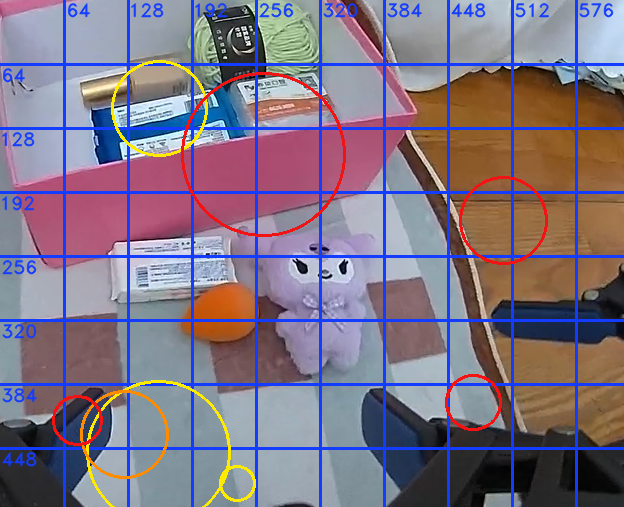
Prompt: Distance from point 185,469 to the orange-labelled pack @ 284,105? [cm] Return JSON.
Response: {"value_cm": 31.1}

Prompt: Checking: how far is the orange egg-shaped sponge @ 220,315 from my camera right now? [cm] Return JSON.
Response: {"value_cm": 33.6}

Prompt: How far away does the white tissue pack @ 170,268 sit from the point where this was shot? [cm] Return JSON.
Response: {"value_cm": 35.1}

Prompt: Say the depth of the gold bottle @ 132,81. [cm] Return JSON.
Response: {"value_cm": 41.2}

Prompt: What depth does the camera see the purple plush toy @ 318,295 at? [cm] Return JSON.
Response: {"value_cm": 36.2}

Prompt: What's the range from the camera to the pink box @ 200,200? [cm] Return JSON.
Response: {"value_cm": 35.4}

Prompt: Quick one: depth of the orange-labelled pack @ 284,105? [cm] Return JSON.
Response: {"value_cm": 43.8}

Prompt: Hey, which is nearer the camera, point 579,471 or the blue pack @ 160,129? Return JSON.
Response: {"value": "point 579,471"}

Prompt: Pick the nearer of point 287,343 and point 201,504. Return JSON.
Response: {"value": "point 201,504"}

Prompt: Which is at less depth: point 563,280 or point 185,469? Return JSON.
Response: {"value": "point 185,469"}

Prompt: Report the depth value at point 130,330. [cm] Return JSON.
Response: {"value_cm": 34.2}

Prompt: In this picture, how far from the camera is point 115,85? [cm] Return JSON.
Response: {"value_cm": 41.3}

